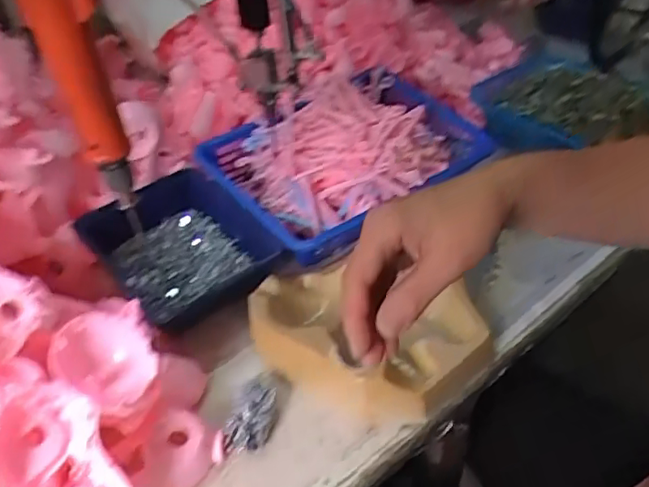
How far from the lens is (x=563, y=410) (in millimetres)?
640

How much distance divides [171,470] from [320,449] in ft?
0.366

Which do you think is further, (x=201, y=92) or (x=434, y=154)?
(x=201, y=92)

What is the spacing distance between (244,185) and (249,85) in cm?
19.2

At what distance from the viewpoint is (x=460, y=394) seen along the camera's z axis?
47.8 centimetres

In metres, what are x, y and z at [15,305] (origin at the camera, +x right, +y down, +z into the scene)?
(-0.230, 0.046, 0.434)

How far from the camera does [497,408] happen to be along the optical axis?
0.637m

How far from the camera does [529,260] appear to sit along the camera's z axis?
1.843ft

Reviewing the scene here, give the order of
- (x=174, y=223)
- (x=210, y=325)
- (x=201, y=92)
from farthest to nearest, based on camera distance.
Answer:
(x=201, y=92) > (x=174, y=223) > (x=210, y=325)

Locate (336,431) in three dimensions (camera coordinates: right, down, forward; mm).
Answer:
(9, 149, 462)

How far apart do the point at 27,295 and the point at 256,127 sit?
0.320 metres

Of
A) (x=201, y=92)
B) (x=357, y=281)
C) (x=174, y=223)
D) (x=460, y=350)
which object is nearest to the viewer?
(x=357, y=281)

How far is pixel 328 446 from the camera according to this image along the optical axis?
454 millimetres

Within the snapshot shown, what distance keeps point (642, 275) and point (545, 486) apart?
25.2 cm

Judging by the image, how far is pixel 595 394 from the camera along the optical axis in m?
0.640

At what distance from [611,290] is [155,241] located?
488 millimetres

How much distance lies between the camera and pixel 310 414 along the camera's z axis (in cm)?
47.1

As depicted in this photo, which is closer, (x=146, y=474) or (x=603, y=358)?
(x=146, y=474)

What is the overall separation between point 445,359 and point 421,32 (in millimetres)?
516

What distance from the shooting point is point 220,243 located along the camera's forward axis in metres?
0.604

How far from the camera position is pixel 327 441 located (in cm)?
45.7

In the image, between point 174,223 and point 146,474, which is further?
point 174,223

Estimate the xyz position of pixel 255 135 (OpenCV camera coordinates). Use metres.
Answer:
(-0.077, -0.120, 0.654)
